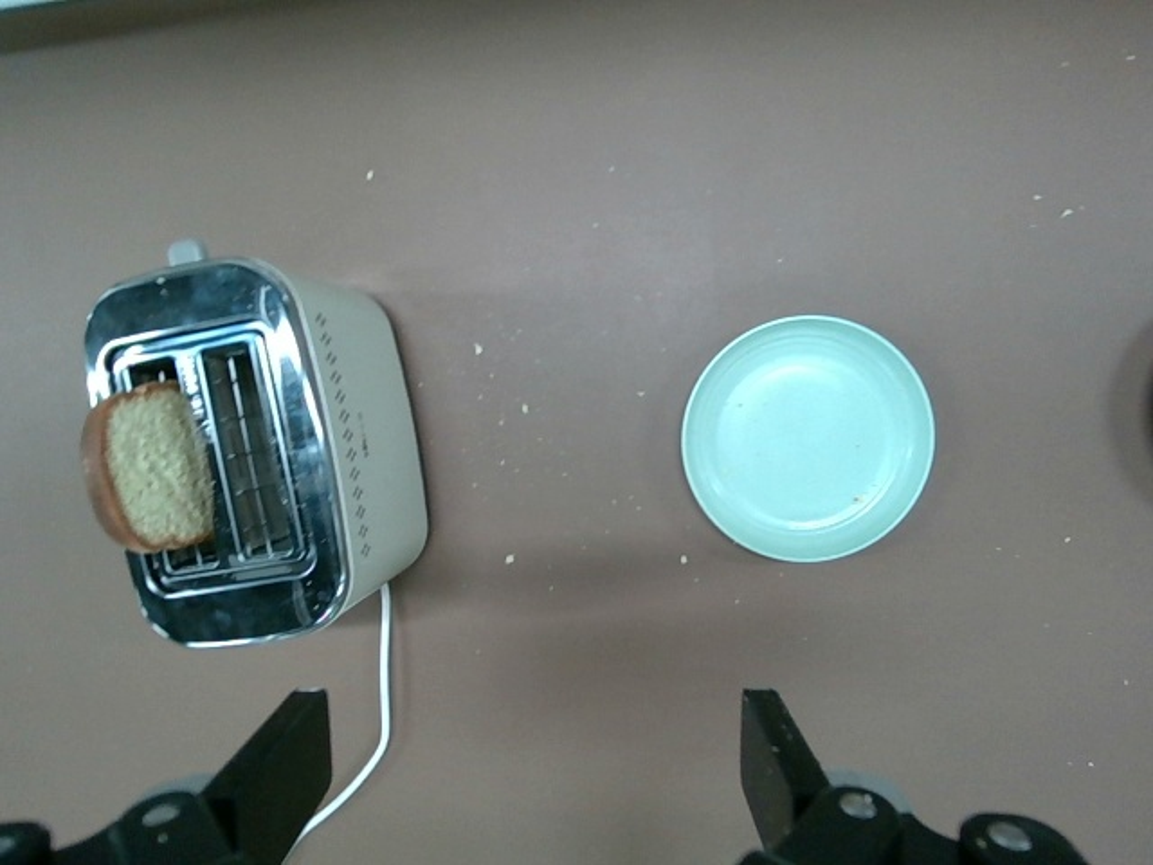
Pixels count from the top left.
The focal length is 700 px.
**To turn away from the blue plate @ [806, 433], should the wrist camera pan right or left?**
left

**If this photo were printed as a transparency, would the blue plate @ [806, 433] appear on the left or right when viewed face-up?**
right

